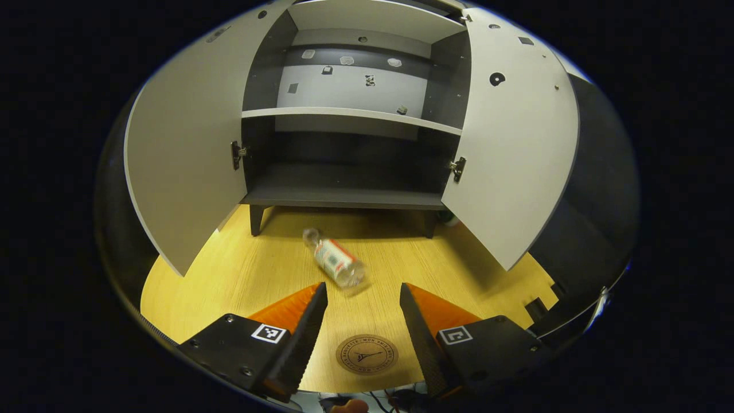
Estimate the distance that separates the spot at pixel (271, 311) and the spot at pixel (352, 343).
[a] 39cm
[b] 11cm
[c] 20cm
[c]
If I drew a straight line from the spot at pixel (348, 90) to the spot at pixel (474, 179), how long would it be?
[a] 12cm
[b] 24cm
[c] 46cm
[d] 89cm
[c]
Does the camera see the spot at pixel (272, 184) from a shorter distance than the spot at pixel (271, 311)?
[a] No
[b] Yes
[a]
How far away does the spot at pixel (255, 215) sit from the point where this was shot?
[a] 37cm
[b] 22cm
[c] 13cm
[a]
